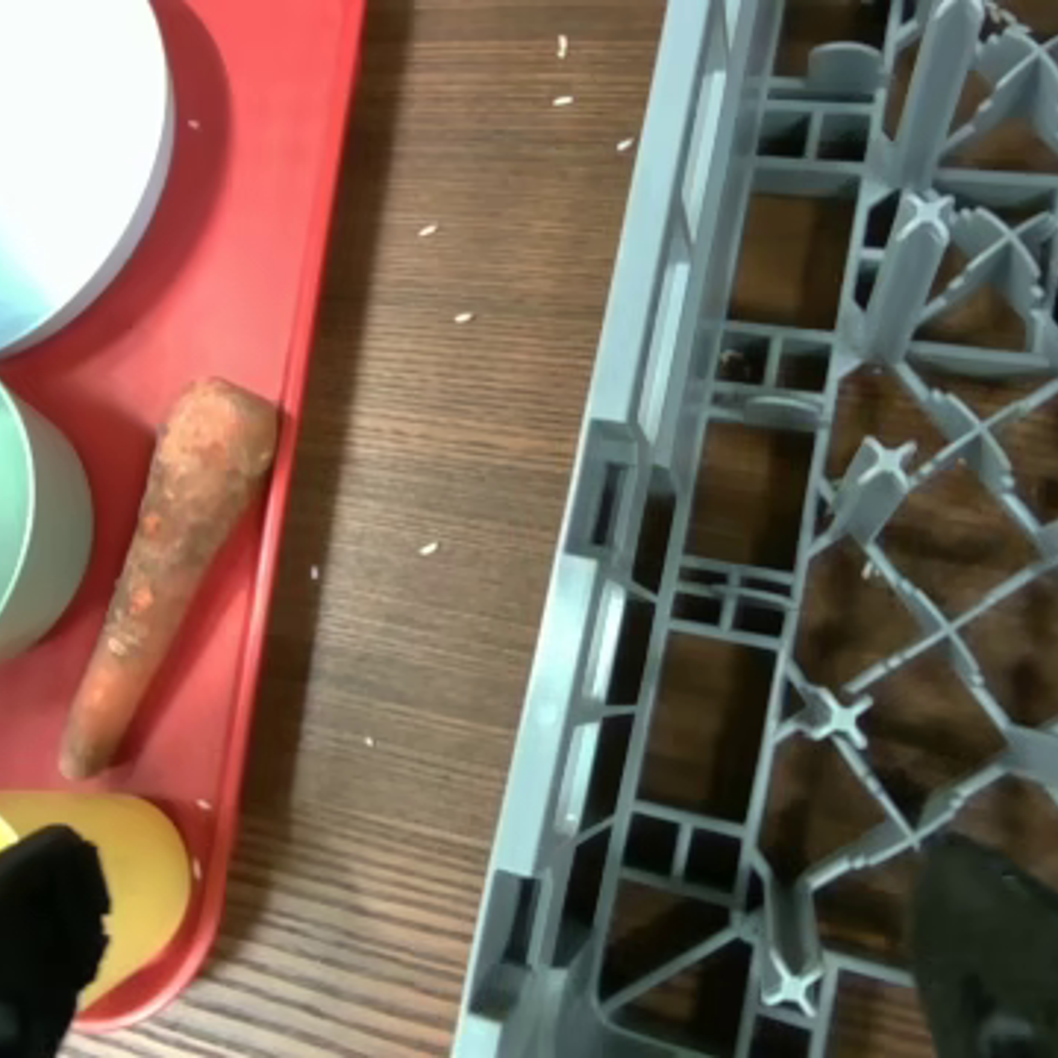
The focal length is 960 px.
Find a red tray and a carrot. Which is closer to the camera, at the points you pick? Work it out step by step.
Red tray: pixel (204, 310), depth: about 35.1 cm
Carrot: pixel (218, 436), depth: about 30.3 cm
Comparison: 30.3 < 35.1
Closer to the camera: carrot
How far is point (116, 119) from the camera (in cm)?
36.5
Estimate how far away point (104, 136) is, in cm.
36.7
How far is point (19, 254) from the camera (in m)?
0.37
